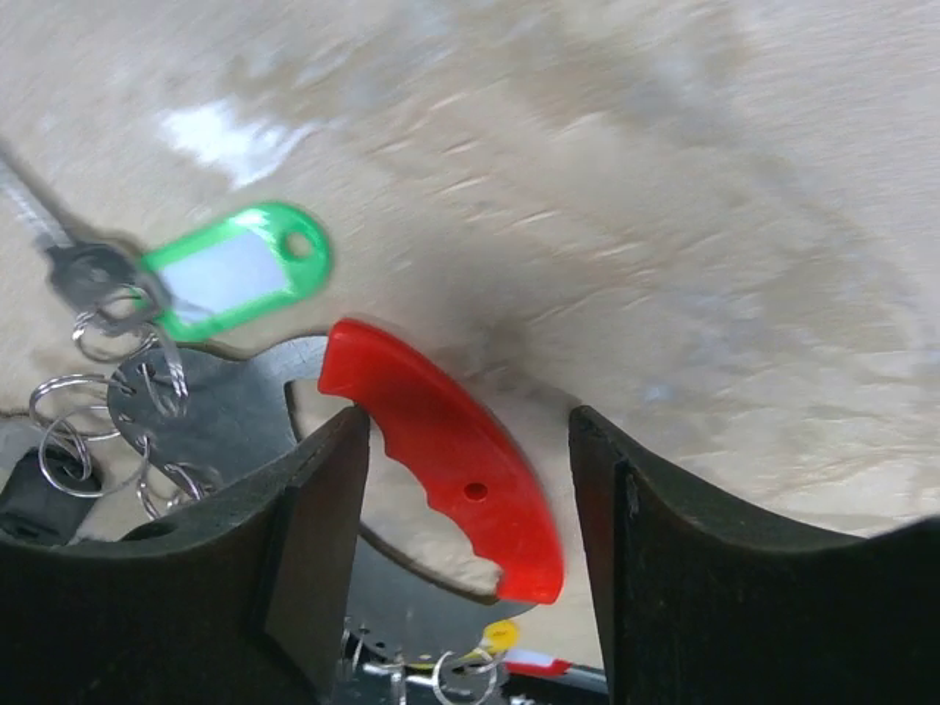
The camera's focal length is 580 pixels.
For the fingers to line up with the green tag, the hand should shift 4.7 centimeters left.
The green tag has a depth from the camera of 12.5 centimeters.
